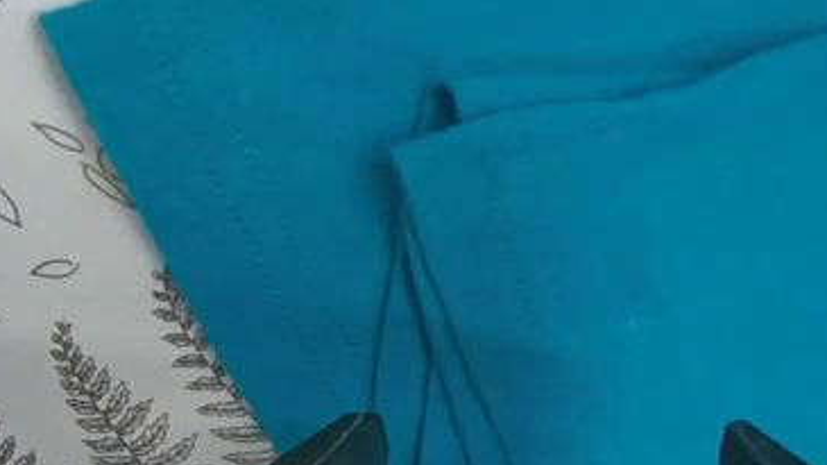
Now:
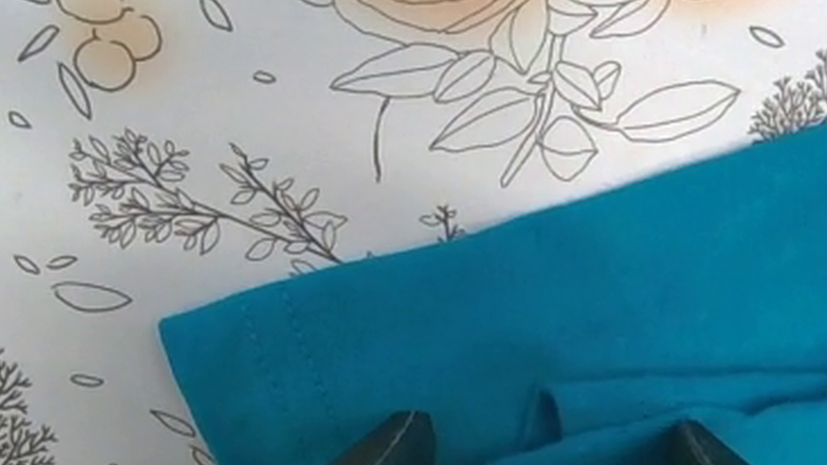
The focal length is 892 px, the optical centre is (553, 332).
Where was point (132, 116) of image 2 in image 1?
out of view
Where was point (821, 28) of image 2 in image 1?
out of view
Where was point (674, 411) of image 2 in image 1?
[552, 108]
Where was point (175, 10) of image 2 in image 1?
out of view
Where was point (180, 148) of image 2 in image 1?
out of view
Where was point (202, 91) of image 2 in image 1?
out of view
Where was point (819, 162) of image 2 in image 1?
out of view
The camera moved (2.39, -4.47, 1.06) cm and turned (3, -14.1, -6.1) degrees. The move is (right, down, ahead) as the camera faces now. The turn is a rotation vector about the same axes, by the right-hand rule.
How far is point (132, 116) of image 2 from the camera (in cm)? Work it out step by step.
Same point in image 1: out of view, so can't triangulate
Estimated depth ≈ 13.2 cm
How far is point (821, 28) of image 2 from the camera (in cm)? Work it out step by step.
Same point in image 1: out of view, so can't triangulate
Estimated depth ≈ 14.3 cm
